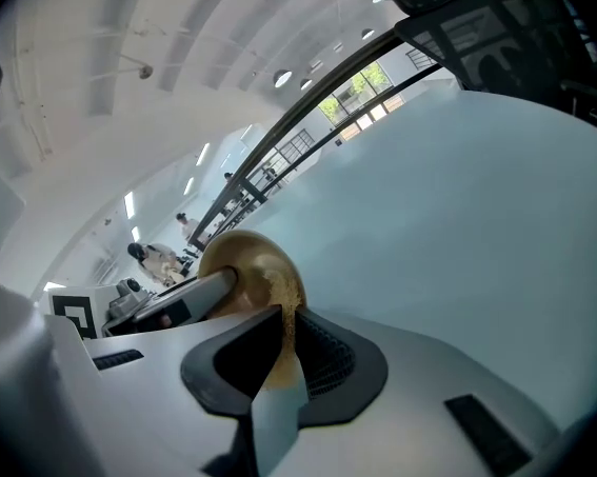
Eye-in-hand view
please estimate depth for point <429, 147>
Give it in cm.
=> 19.5 centimeters
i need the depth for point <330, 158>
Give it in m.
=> 0.558 meters
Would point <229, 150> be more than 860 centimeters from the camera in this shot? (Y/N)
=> N
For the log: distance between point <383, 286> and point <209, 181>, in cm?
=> 672.3 centimeters
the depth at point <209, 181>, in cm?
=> 539.6 centimeters
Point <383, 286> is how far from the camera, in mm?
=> 134 millimeters
